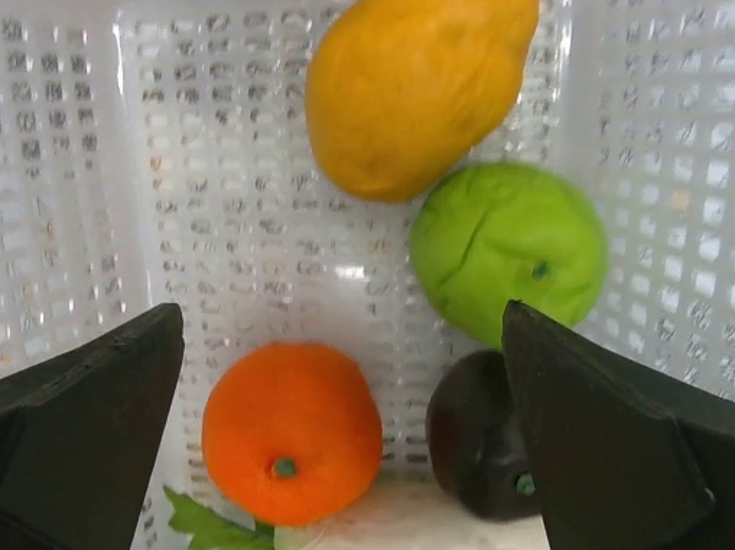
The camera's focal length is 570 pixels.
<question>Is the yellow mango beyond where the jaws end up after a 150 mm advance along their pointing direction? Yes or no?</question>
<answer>No</answer>
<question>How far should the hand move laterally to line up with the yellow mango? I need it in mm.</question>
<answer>21 right</answer>
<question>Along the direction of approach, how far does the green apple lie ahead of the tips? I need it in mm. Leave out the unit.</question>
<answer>34</answer>
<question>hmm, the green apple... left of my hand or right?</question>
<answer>right</answer>
